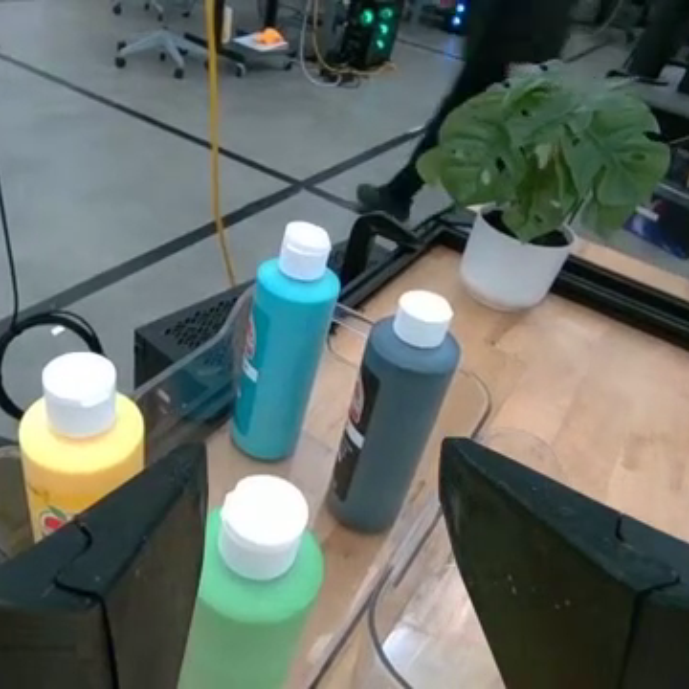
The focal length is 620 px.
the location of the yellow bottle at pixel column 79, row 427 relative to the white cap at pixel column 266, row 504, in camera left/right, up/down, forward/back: 0.071m to the left, 0.020m up and 0.036m forward
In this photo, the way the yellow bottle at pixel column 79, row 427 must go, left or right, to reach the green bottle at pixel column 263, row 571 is right.
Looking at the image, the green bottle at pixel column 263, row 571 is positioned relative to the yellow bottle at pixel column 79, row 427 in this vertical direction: down.
